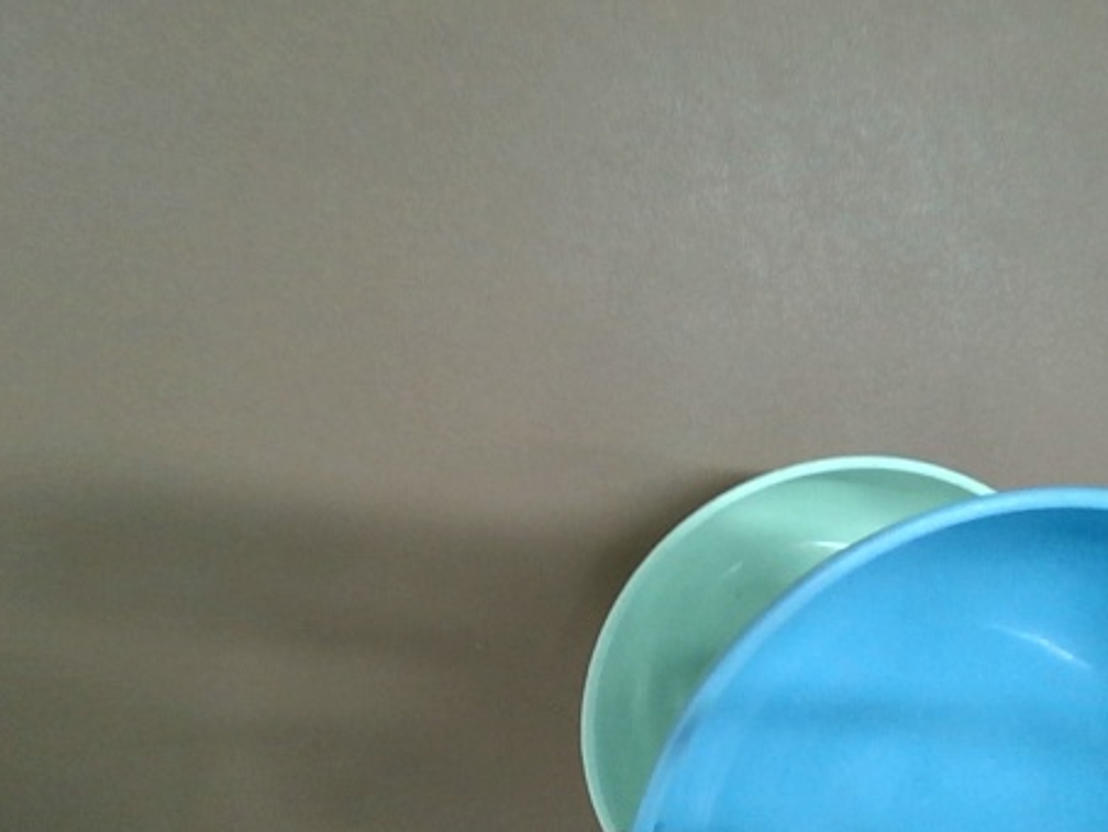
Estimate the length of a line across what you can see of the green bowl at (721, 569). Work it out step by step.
Real size ≈ 10.2 cm
Opposite edges: (580, 744), (889, 456)
Size in the image = √((889 − 580)² + (744 − 456)²) = 422 px
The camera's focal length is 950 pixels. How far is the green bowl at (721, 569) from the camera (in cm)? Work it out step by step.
Distance = focal length × real size / size in the image = 950 × 10.2 / 422 = 23.0 cm
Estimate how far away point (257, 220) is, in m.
0.248
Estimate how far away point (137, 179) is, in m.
0.242
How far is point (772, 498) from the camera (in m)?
0.231
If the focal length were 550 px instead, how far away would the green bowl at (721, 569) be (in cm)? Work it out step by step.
Distance = focal length × real size / size in the image = 550 × 10.2 / 422 = 13.3 cm
